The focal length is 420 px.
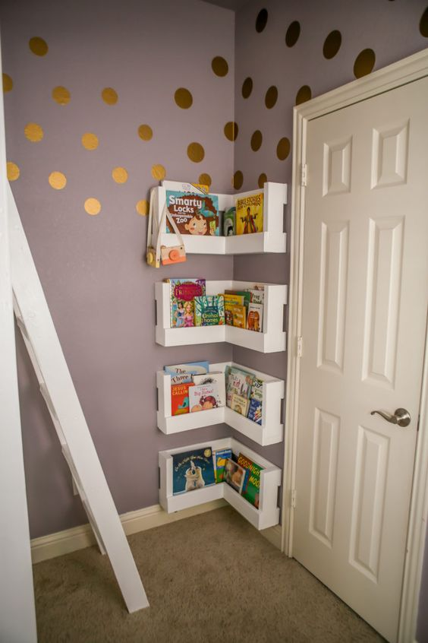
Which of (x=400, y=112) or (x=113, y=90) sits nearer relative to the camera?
(x=400, y=112)

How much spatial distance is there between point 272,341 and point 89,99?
1.43 meters

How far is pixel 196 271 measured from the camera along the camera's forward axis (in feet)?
7.76

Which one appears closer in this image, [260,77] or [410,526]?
[410,526]

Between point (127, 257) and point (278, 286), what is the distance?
78 cm

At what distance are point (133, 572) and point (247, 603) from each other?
0.53 metres

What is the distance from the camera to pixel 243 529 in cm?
241

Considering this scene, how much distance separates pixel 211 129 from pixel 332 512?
202 cm

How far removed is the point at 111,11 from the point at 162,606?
107 inches

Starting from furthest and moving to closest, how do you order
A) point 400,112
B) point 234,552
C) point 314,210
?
point 234,552, point 314,210, point 400,112

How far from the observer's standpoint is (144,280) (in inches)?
87.5

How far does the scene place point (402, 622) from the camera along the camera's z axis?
1.61 metres

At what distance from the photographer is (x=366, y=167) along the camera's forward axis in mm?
1630

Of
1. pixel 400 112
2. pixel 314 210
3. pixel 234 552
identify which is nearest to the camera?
pixel 400 112

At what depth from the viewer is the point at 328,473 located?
75.7 inches

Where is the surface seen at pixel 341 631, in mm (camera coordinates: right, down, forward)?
(524, 1268, 1741)

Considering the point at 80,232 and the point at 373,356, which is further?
the point at 80,232

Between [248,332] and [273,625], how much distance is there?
127cm

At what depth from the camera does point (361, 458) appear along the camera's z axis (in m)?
1.75

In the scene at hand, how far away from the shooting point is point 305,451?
2045 millimetres

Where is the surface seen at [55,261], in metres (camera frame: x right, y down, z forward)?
(-0.75, -0.29, 2.01)

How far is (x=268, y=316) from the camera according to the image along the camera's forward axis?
2.02 metres

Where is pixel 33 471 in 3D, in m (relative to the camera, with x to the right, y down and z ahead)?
(-0.89, 0.74, 2.08)
